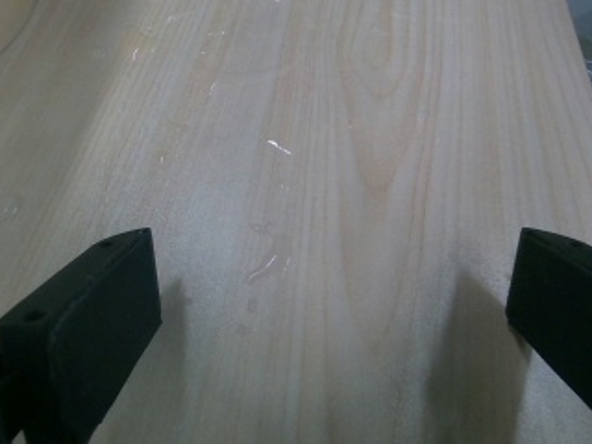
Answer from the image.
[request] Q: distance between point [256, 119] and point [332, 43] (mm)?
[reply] 45mm
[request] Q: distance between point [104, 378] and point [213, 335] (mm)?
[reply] 33mm
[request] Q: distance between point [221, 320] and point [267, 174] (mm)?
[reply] 44mm
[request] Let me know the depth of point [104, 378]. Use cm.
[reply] 6.5cm
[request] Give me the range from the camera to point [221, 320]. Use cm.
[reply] 9.8cm
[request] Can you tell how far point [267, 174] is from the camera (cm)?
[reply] 11.8cm
